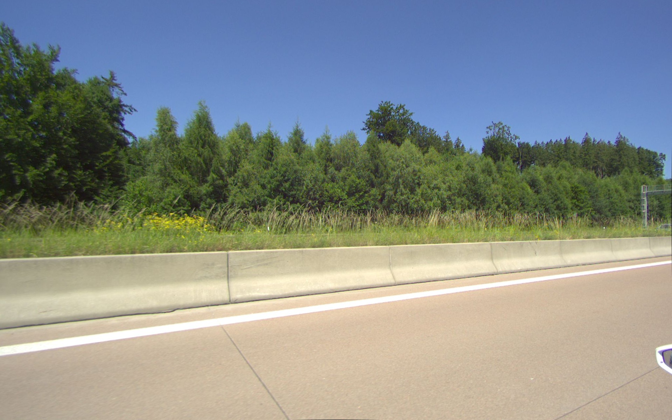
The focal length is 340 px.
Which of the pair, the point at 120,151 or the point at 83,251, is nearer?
the point at 83,251

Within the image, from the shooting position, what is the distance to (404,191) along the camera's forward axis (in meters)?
46.8

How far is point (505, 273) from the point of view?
8897 millimetres

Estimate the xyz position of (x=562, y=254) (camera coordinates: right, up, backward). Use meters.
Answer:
(7.30, -1.33, -11.24)

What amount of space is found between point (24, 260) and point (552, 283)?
964cm

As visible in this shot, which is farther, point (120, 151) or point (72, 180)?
point (120, 151)

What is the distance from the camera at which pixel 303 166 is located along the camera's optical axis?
4158cm

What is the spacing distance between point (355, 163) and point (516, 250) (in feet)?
121

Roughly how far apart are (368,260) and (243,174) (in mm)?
33951

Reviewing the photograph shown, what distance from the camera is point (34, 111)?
2816 centimetres

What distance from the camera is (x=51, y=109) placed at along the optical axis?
28648 millimetres

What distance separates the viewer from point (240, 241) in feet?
20.8

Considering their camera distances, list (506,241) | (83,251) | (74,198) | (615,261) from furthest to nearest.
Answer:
1. (74,198)
2. (615,261)
3. (506,241)
4. (83,251)

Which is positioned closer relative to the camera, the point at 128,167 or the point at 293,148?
the point at 128,167

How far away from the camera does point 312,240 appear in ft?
23.0

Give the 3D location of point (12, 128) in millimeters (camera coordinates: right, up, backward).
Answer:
(-25395, 6298, -26873)

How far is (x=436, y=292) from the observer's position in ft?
21.6

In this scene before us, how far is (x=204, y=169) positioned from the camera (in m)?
38.1

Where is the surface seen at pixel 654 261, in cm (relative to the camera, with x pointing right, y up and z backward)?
(1088, -163, -1187)

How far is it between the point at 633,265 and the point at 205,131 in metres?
37.3

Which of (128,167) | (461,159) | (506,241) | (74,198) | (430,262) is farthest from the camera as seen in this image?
(461,159)

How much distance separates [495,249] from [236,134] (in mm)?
36309

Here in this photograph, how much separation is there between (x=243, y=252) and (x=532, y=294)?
5.46 meters
